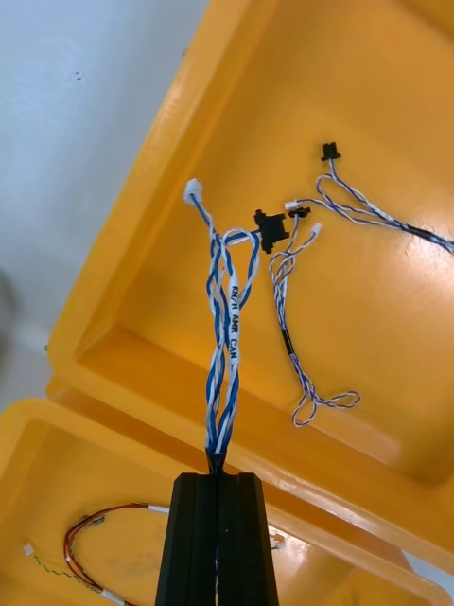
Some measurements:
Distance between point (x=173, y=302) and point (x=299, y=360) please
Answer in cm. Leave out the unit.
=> 10.2
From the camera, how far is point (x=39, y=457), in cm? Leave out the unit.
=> 30.9
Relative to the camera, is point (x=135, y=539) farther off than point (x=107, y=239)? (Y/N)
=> Y
